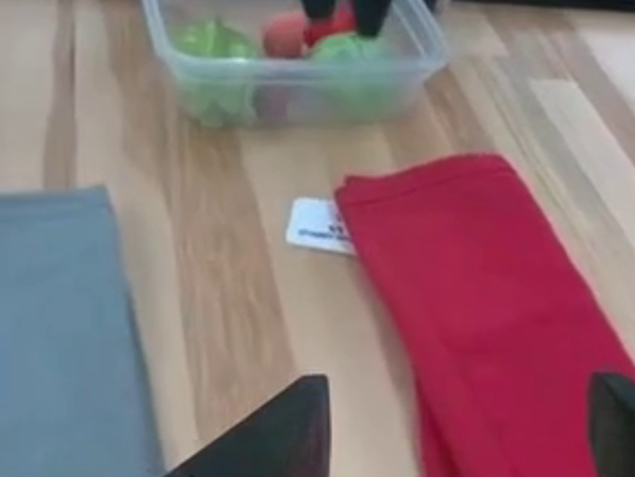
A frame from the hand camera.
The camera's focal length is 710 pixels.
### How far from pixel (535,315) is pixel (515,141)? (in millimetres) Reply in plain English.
They're about 157 mm apart.

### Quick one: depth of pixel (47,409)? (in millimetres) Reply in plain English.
Around 285 mm.

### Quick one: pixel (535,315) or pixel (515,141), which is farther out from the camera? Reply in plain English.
Looks like pixel (515,141).

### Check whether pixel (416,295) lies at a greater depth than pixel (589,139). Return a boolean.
false

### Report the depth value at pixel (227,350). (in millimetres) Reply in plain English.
Close to 324 mm.

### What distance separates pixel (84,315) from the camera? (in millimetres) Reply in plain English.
313 mm from the camera.

